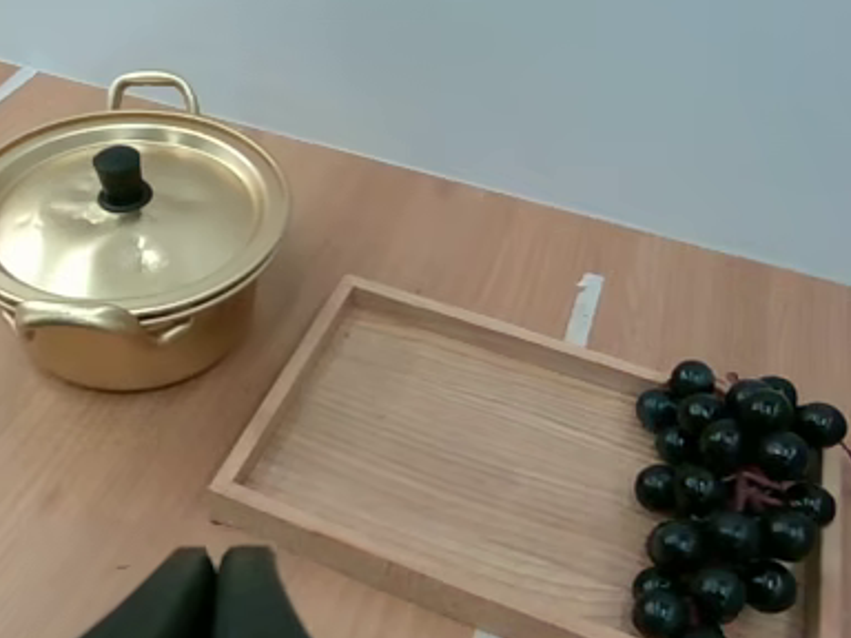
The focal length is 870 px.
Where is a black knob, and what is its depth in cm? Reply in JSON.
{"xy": [125, 178], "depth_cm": 41.4}
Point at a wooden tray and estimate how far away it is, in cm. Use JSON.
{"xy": [457, 464], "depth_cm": 40.9}
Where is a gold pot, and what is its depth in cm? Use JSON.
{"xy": [118, 247], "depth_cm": 40.9}
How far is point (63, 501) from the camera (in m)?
0.40
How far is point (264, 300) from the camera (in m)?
0.50
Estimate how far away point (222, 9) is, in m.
0.57
